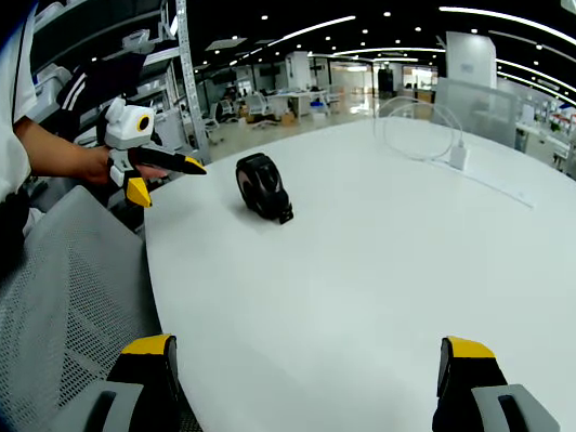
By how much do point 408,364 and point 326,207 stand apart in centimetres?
24.3

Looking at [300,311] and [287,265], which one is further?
[287,265]

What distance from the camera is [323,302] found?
195 mm

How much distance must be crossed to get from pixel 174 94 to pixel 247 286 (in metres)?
1.643

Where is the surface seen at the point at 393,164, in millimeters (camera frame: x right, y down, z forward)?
(222, -113, 442)

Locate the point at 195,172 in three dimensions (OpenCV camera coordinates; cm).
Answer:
(-15.5, -7.2, 35.6)

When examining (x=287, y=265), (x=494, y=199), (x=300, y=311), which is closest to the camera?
(x=300, y=311)

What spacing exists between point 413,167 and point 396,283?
0.319 meters

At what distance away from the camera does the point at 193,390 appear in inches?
5.34

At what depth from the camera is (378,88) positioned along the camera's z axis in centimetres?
491.5

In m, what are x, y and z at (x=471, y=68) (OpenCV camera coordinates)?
(3.754, -3.246, 2.907)

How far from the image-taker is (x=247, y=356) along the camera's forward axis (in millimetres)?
159

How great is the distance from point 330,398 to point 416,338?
0.084 metres

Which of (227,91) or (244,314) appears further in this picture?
(227,91)

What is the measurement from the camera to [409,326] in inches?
6.08

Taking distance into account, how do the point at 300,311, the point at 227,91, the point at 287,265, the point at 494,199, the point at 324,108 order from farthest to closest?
1. the point at 227,91
2. the point at 324,108
3. the point at 494,199
4. the point at 287,265
5. the point at 300,311

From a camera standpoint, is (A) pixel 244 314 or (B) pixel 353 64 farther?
(B) pixel 353 64

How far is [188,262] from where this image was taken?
0.932 feet

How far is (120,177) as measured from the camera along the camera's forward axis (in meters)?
0.250

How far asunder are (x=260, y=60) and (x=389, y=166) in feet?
20.684

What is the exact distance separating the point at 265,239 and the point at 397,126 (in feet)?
2.365

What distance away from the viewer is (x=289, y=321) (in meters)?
0.184

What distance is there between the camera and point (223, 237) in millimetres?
320
